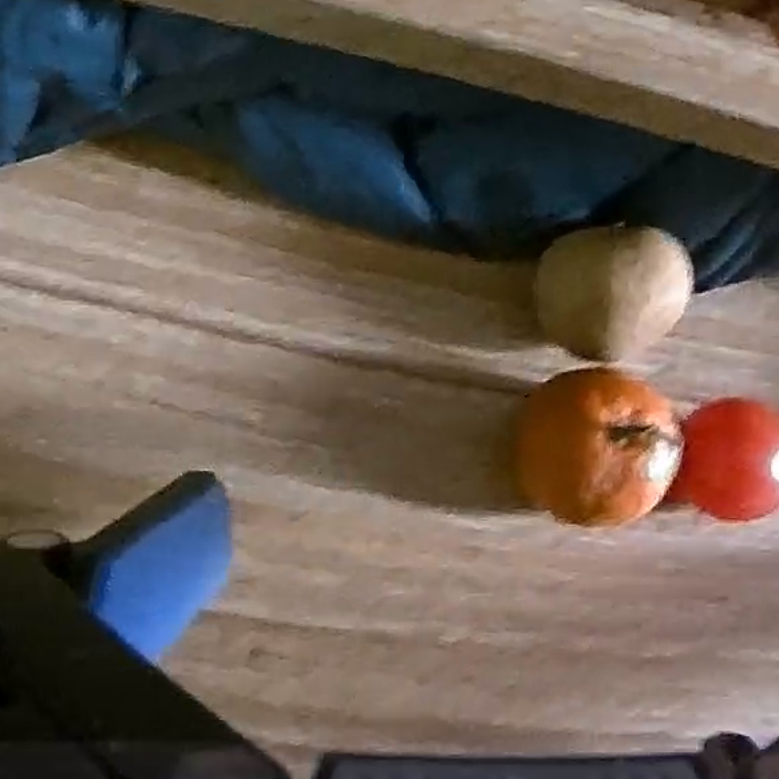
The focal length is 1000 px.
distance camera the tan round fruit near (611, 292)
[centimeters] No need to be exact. It's roughly 18 cm from the lens.
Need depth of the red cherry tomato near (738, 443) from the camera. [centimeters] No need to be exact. Roughly 18 cm.
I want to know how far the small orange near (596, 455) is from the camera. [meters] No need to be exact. It's roughly 0.17 m from the lens.
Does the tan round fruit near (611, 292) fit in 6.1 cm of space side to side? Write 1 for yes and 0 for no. 1
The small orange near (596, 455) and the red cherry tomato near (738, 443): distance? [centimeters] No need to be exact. ~3 cm
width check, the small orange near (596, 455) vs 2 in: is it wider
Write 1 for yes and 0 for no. 0
